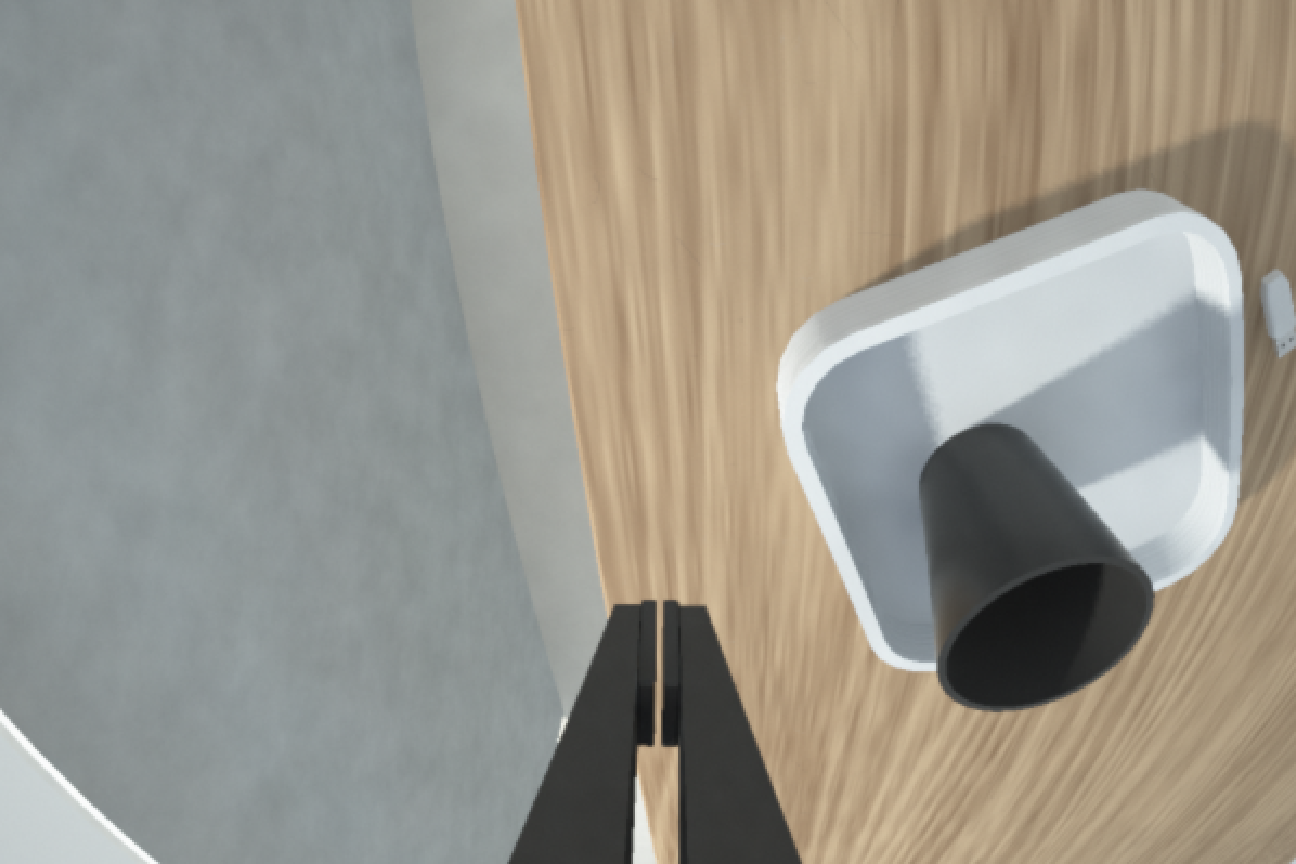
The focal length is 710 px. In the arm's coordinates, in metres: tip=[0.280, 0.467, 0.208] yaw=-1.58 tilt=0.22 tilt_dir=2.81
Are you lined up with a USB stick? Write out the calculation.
USB stick: pixel (1279, 312)
Going straight down, the gripper lands at: (697, 250)
Error right in the picture ~ 0.249 m
Error up in the picture ~ -0.003 m
Picture right, in the arm's axes = (cos(yaw), sin(yaw)) = (cos(-1.58), sin(-1.58)) = (-0.009, -1.000)
Picture up, in the arm's axes = (-sin(yaw), cos(yaw)) = (1.000, -0.009)
Move = error right * picture right + error up * picture up = 0.249 * (-0.009, -1.000) + (-0.003) * (1.000, -0.009) = (-0.005, -0.249) m
Target = tip + move = (0.280, 0.467) + (-0.005, -0.249) = (0.275, 0.218) m
Length of the move = sqrt((-0.005)**2 + (-0.249)**2) = 0.249 m
Lined up (within 0.02 m)? 0.249 >= 0.02, so no
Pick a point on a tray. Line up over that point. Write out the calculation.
Tray: pixel (1039, 367)
Going straight down, the gripper lands at: (697, 250)
Error right in the picture ~ 0.133 m
Error up in the picture ~ -0.037 m
Picture right, in the arm's axes = (cos(yaw), sin(yaw)) = (cos(-1.58), sin(-1.58)) = (-0.009, -1.000)
Picture up, in the arm's axes = (-sin(yaw), cos(yaw)) = (1.000, -0.009)
Move = error right * picture right + error up * picture up = 0.133 * (-0.009, -1.000) + (-0.037) * (1.000, -0.009) = (-0.038, -0.133) m
Target = tip + move = (0.280, 0.467) + (-0.038, -0.133) = (0.242, 0.334) m
Length of the move = sqrt((-0.038)**2 + (-0.133)**2) = 0.138 m
Lined up to begin with (within 0.02 m)? 0.138 >= 0.02, so no
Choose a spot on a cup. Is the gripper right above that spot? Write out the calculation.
Cup: pixel (1004, 542)
Going straight down, the gripper lands at: (697, 250)
Error right in the picture ~ 0.100 m
Error up in the picture ~ -0.061 m
Picture right, in the arm's axes = (cos(yaw), sin(yaw)) = (cos(-1.58), sin(-1.58)) = (-0.009, -1.000)
Picture up, in the arm's axes = (-sin(yaw), cos(yaw)) = (1.000, -0.009)
Move = error right * picture right + error up * picture up = 0.100 * (-0.009, -1.000) + (-0.061) * (1.000, -0.009) = (-0.062, -0.099) m
Target = tip + move = (0.280, 0.467) + (-0.062, -0.099) = (0.218, 0.368) m
Length of the move = sqrt((-0.062)**2 + (-0.099)**2) = 0.117 m
Lined up (within 0.02 m)? 0.117 >= 0.02, so no
